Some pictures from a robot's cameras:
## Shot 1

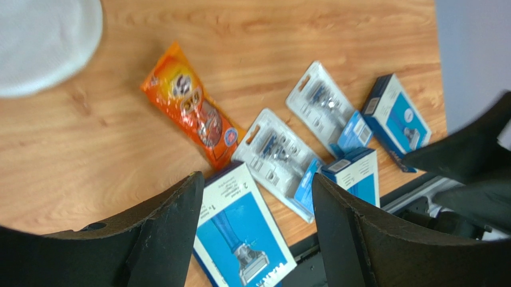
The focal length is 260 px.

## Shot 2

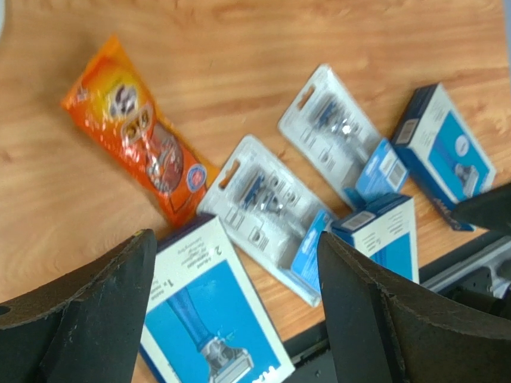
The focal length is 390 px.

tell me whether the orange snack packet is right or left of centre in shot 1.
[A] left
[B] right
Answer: A
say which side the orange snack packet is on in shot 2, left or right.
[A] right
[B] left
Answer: B
